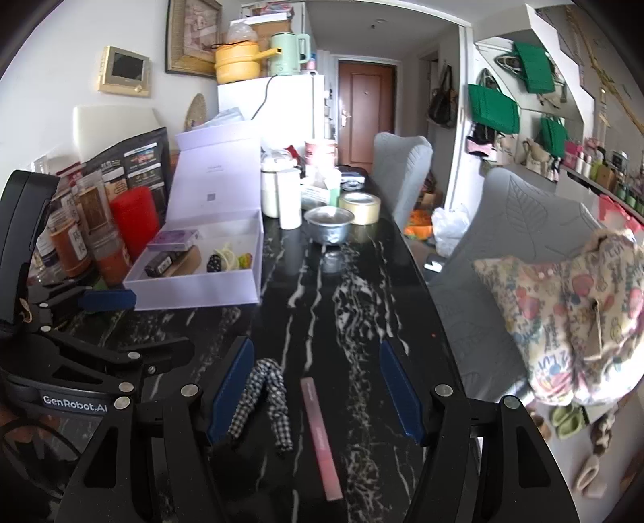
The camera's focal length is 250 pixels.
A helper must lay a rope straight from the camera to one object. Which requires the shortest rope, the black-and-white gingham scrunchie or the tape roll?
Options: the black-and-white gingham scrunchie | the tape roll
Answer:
the black-and-white gingham scrunchie
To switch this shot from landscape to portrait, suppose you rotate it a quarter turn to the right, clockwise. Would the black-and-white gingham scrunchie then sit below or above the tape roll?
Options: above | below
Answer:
above
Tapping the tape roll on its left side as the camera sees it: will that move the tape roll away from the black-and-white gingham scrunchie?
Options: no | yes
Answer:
yes
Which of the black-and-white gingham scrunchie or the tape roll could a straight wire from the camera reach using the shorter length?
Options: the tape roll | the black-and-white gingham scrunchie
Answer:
the black-and-white gingham scrunchie
